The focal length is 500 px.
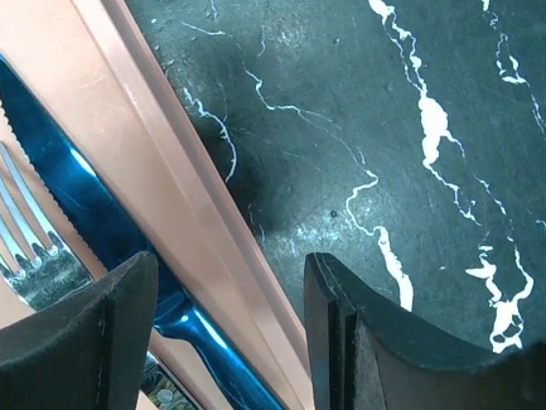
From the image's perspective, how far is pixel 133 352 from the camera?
0.114 m

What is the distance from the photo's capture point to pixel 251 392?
202 millimetres

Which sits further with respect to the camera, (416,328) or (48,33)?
(48,33)

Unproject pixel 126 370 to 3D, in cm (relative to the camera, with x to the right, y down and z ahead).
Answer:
(-3.2, 3.6, 10.8)

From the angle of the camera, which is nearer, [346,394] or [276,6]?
[346,394]

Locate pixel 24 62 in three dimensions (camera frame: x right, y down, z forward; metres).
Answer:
(-0.087, -0.050, 0.170)

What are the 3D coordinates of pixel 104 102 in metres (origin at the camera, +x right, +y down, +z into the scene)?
(-0.061, -0.037, 0.176)

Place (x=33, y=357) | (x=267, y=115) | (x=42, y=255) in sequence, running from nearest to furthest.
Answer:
(x=33, y=357), (x=42, y=255), (x=267, y=115)

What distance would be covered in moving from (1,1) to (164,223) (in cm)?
9.5

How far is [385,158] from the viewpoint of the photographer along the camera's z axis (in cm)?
20.5

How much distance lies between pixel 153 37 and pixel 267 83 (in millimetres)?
47

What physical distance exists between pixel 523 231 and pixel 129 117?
0.173 meters

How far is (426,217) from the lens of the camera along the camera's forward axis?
214mm

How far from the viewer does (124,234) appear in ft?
0.599

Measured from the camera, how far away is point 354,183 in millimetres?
207

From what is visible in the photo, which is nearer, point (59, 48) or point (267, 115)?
point (59, 48)

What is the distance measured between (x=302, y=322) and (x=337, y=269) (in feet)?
0.326

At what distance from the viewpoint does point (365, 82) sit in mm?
197

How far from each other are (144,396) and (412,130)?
0.501 feet

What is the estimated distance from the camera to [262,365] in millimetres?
201

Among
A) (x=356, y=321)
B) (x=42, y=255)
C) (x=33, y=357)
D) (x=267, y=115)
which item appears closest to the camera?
(x=33, y=357)

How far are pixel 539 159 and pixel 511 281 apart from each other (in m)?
0.056

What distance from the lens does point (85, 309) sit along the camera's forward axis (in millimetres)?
94
